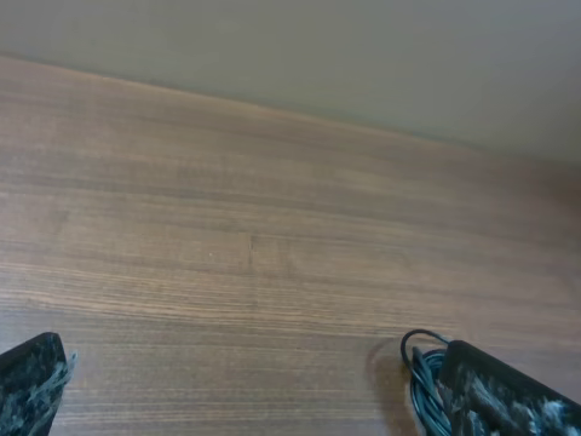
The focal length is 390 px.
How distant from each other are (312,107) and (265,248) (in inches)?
12.90

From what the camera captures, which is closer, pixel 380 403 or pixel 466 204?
pixel 380 403

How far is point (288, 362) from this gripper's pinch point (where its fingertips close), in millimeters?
204

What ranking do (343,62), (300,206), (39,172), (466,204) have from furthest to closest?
(343,62)
(466,204)
(300,206)
(39,172)

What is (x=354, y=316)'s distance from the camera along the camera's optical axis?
13.29 inches

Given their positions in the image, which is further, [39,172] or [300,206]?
[300,206]

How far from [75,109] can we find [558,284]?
0.591m

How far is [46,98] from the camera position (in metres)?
0.439

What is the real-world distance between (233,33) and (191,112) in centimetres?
12.2

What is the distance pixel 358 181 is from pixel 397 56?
21.6 cm

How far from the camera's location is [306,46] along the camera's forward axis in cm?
55.4

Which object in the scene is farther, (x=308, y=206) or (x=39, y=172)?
(x=308, y=206)

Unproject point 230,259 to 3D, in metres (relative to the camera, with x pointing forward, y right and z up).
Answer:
(0.343, -0.053, -0.037)

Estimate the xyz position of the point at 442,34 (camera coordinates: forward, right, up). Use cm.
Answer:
(57.4, 21.5, 26.1)

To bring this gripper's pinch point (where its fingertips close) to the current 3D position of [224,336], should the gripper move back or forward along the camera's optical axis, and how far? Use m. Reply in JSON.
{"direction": "forward", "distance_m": 0.190}

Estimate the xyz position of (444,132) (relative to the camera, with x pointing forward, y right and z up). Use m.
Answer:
(0.685, 0.259, 0.144)

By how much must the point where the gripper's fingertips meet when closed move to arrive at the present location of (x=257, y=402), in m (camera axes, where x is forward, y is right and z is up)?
(0.162, -0.013, -0.088)

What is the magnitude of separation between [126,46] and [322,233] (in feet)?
1.209

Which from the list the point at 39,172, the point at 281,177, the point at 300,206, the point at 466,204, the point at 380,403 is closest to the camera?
the point at 380,403

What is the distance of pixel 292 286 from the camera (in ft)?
1.121

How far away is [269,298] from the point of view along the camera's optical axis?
324mm

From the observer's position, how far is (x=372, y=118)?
25.42 inches

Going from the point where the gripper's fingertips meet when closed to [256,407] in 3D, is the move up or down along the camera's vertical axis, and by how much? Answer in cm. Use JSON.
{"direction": "down", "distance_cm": 9.0}

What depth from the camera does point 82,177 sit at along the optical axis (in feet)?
1.185

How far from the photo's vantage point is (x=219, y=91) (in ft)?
1.885

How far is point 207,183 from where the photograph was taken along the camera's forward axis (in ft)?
1.350

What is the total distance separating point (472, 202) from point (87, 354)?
0.497 meters
